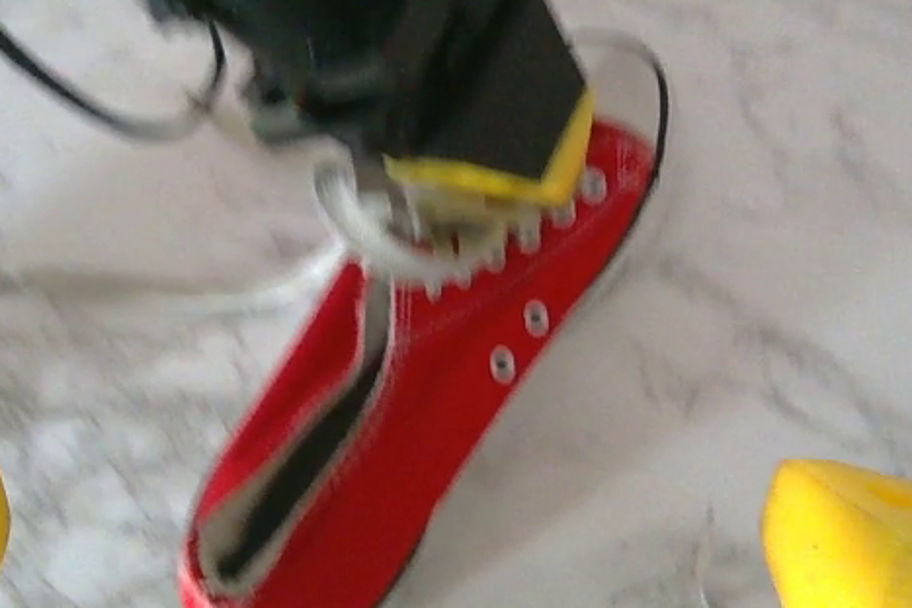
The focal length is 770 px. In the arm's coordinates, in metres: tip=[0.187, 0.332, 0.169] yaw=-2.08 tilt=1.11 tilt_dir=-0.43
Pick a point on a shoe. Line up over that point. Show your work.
Shoe: pixel (331, 477)
Going straight down, the gripper lands: below the picture
Gap right in the picture ≈ -0.030 m
Gap up in the picture ≈ 0.038 m
Picture right, in the arm's axes = (cos(yaw), sin(yaw)) = (cos(-2.08), sin(-2.08)) = (-0.487, -0.873)
Picture up, in the arm's axes = (-sin(yaw), cos(yaw)) = (0.873, -0.487)
Move = gap right × picture right + gap up × picture up = -0.030 × (-0.487, -0.873) + 0.038 × (0.873, -0.487) = (0.048, 0.008) m
New position = tip + move = (0.187, 0.332) + (0.048, 0.008) = (0.235, 0.340) m
Length of the move = √(0.048² + 0.008²) = 0.049 m
Lined up to begin with (within 0.02 m)? 0.049 ≥ 0.02, so no
